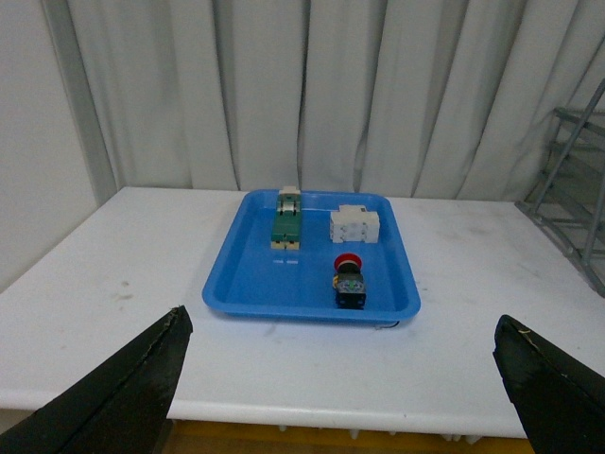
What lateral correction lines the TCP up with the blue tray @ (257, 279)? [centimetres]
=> left 7.1
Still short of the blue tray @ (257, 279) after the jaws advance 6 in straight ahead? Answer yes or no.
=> Yes
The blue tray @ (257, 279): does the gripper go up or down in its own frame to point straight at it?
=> down
